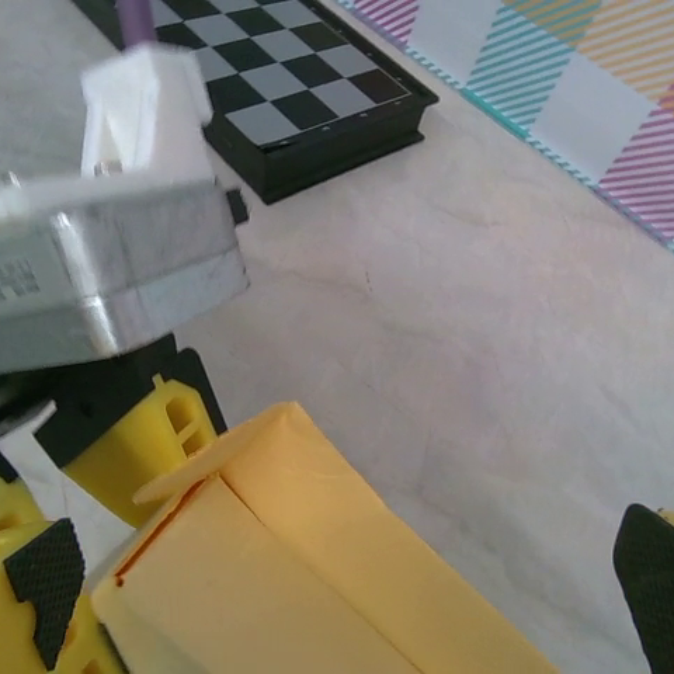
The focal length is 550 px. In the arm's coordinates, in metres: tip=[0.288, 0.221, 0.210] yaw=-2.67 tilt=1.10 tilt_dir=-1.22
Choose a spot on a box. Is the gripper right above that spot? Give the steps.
Box: at (305, 562)
Spot straight below the gripper: (295, 608)
Offset right in the picture ≈ 0.002 m
Offset up in the picture ≈ 0.011 m
Picture right, in the arm's axes = (cos(yaw), sin(yaw)) = (cos(-2.67), sin(-2.67)) = (-0.891, -0.454)
Picture up, in the arm's axes = (-sin(yaw), cos(yaw)) = (0.454, -0.891)
Move = offset right × picture right + offset up × picture up = 0.002 × (-0.891, -0.454) + 0.011 × (0.454, -0.891) = (0.003, -0.011) m
New position = tip + move = (0.288, 0.221) + (0.003, -0.011) = (0.291, 0.210) m
Length of the move = √(0.003² + (-0.011)²) = 0.011 m
Lined up (within 0.02 m)? 0.011 < 0.02, so yes
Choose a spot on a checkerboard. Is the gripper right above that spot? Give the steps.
Checkerboard: at (277, 83)
Spot straight below the gripper: (295, 608)
Offset right in the picture ≈ -0.018 m
Offset up in the picture ≈ 0.393 m
Picture right, in the arm's axes = (cos(yaw), sin(yaw)) = (cos(-2.67), sin(-2.67)) = (-0.891, -0.454)
Picture up, in the arm's axes = (-sin(yaw), cos(yaw)) = (0.454, -0.891)
Move = offset right × picture right + offset up × picture up = -0.018 × (-0.891, -0.454) + 0.393 × (0.454, -0.891) = (0.194, -0.342) m
New position = tip + move = (0.288, 0.221) + (0.194, -0.342) = (0.482, -0.121) m
Length of the move = √(0.194² + (-0.342)²) = 0.393 m
Lined up (within 0.02 m)? 0.393 ≥ 0.02, so no
